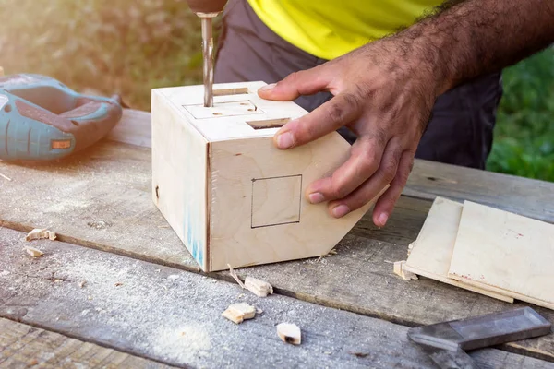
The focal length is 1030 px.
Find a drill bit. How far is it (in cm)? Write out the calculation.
Location: (208, 56)
Edge pixels: (207, 13), (209, 106)
Span in pixels = √((209 - 207)² + (106 - 13)²) = 93 px
Physical span ≈ 8.7 cm
Depth = focal length · physical span / span in pixels = 1030 · 8.7 / 93 = 96.4 cm
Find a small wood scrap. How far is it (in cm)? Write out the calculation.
Location: (252, 284)
Edge pixels: (229, 272), (272, 292)
Span in pixels = √((272 - 229)² + (292 - 272)²) = 47 px
Physical span ≈ 4.1 cm
Depth = focal length · physical span / span in pixels = 1030 · 4.1 / 47 = 89.9 cm
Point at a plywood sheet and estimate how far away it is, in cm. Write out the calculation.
Location: (440, 246)
Edge pixels: (433, 202), (453, 285)
Span in pixels = √((453 - 433)² + (285 - 202)²) = 85 px
Physical span ≈ 8.0 cm
Depth = focal length · physical span / span in pixels = 1030 · 8.0 / 85 = 96.9 cm
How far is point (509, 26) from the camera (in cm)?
110.4
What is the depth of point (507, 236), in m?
0.965
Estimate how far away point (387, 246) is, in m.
0.986
